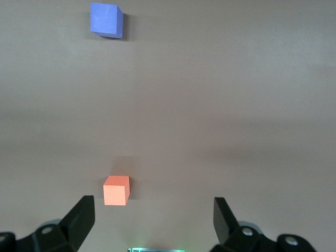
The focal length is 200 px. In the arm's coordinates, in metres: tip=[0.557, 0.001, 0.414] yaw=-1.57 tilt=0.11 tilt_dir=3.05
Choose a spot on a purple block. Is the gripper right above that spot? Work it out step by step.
Purple block: pixel (106, 20)
Spot straight below the gripper: (165, 114)
Error right in the picture ≈ -0.130 m
Error up in the picture ≈ 0.226 m
Picture right, in the arm's axes = (cos(yaw), sin(yaw)) = (cos(-1.57), sin(-1.57)) = (0.001, -1.000)
Picture up, in the arm's axes = (-sin(yaw), cos(yaw)) = (1.000, 0.001)
Move = error right × picture right + error up × picture up = -0.130 × (0.001, -1.000) + 0.226 × (1.000, 0.001) = (0.226, 0.130) m
Target = tip + move = (0.557, 0.001) + (0.226, 0.130) = (0.783, 0.131) m
Distance to move = √(0.226² + 0.130²) = 0.261 m
Lined up (within 0.02 m)? 0.261 ≥ 0.02, so no
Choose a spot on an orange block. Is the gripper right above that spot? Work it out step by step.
Orange block: pixel (115, 190)
Spot straight below the gripper: (165, 114)
Error right in the picture ≈ -0.141 m
Error up in the picture ≈ -0.207 m
Picture right, in the arm's axes = (cos(yaw), sin(yaw)) = (cos(-1.57), sin(-1.57)) = (0.001, -1.000)
Picture up, in the arm's axes = (-sin(yaw), cos(yaw)) = (1.000, 0.001)
Move = error right × picture right + error up × picture up = -0.141 × (0.001, -1.000) + (-0.207) × (1.000, 0.001) = (-0.207, 0.141) m
Target = tip + move = (0.557, 0.001) + (-0.207, 0.141) = (0.350, 0.142) m
Distance to move = √((-0.207)² + 0.141²) = 0.250 m
Lined up (within 0.02 m)? 0.250 ≥ 0.02, so no
